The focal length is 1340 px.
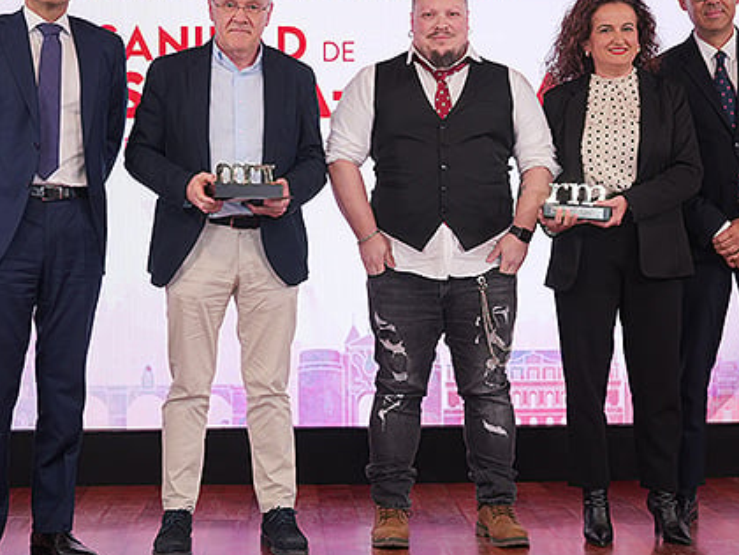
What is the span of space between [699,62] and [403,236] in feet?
3.70

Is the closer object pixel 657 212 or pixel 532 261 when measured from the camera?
pixel 657 212

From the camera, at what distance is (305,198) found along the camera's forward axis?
150 inches

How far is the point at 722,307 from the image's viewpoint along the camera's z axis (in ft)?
13.7

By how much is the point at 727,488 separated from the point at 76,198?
2.65 m

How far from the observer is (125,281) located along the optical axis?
507cm

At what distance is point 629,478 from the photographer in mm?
5131

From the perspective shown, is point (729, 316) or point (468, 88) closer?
point (468, 88)

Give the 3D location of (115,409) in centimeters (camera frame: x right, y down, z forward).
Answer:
(-97, 50, 510)

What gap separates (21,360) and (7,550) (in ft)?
2.03

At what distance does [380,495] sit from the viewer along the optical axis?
4000mm

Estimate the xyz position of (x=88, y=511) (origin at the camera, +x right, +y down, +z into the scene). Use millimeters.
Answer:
(-959, 800, 4578)

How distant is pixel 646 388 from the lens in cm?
396

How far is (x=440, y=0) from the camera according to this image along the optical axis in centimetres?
386

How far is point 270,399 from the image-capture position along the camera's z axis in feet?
12.9

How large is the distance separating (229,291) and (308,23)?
5.24 feet

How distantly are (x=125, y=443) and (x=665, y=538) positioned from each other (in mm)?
2114

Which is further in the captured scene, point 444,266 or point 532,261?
point 532,261

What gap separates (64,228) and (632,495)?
7.52ft

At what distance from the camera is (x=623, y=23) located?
12.8ft

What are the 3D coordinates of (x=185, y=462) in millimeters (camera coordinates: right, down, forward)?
(-532, 535, 3876)
